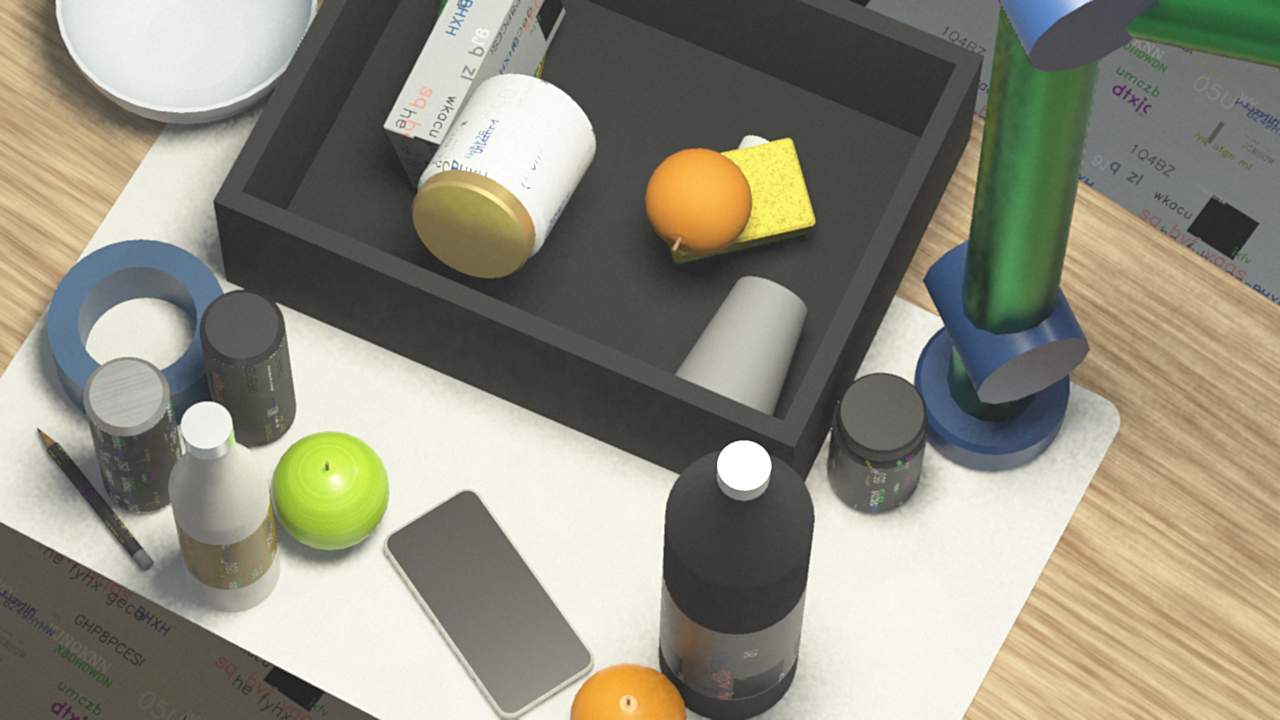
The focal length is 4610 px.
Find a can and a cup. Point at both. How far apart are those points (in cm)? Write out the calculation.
Can: pixel (133, 432), depth ≈ 282.3 cm
Cup: pixel (749, 344), depth ≈ 292.0 cm
Difference in the image plane ≈ 38.3 cm
Depth difference = 292.0 - 282.3 = 9.7 cm
Distance = √(difference in the image plane² + depth difference²) = √(38.3² + 9.7²) = 39.5 cm
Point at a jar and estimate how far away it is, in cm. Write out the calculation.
Pixel: (877, 442)
Edges: (830, 435), (924, 449)
Apparent size = √((924 - 830)² + (449 - 435)²) = 95 px
Real size ≈ 5.9 cm
Depth = focal length · real size / apparent size = 4610 · 5.9 / 95 = 286.3 cm
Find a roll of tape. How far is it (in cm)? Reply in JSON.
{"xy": [118, 285], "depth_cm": 297.8}
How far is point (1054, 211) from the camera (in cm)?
266.1
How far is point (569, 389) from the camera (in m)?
2.914
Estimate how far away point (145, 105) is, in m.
2.983
